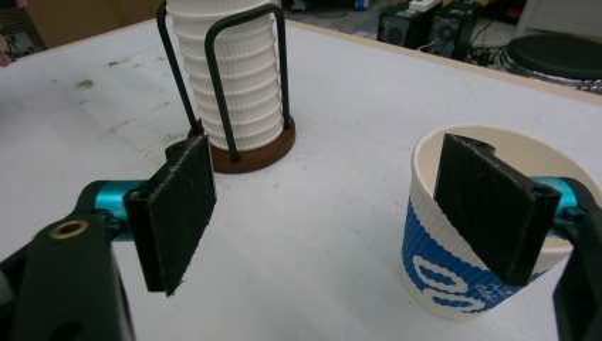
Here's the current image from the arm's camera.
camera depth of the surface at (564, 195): 8 cm.
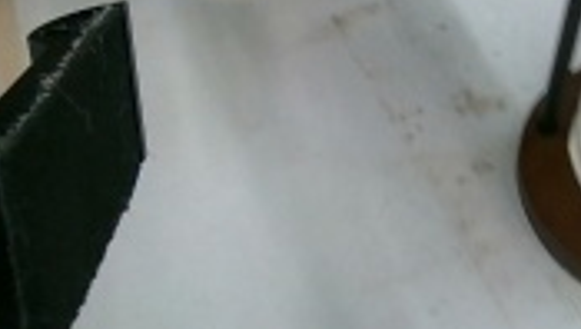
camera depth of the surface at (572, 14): 22 cm.
